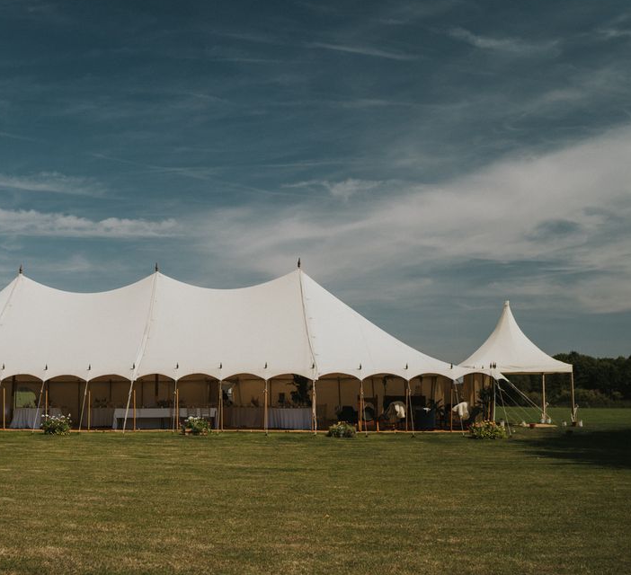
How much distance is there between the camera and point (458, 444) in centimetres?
1861

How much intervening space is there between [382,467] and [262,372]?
9842mm

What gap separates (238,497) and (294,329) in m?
14.4

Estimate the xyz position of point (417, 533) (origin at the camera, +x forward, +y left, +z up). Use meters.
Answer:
(7.53, -0.96, -2.30)

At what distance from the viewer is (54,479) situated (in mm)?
11431

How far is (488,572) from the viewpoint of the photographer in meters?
5.85

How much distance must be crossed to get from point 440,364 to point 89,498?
15409 mm

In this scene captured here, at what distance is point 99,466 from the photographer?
43.5ft

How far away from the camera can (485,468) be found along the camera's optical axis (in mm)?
13263

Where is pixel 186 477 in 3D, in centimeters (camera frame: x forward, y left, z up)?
(1192, 192, -283)

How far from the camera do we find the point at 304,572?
5.82m

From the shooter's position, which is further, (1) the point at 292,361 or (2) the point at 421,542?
(1) the point at 292,361

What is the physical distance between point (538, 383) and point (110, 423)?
49.1 meters

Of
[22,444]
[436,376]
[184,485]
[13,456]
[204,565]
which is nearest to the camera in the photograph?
[204,565]

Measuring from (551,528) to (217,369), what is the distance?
16.2m

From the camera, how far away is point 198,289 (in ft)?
88.0

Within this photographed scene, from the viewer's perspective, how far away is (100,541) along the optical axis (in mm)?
6915

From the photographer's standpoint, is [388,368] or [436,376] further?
[436,376]

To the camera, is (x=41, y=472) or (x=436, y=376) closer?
(x=41, y=472)

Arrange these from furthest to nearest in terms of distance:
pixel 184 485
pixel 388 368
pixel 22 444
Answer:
pixel 388 368 > pixel 22 444 > pixel 184 485

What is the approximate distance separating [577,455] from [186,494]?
8.75 m

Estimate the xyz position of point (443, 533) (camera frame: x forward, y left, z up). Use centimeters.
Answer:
(754, -120, -231)

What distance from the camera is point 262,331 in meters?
24.5
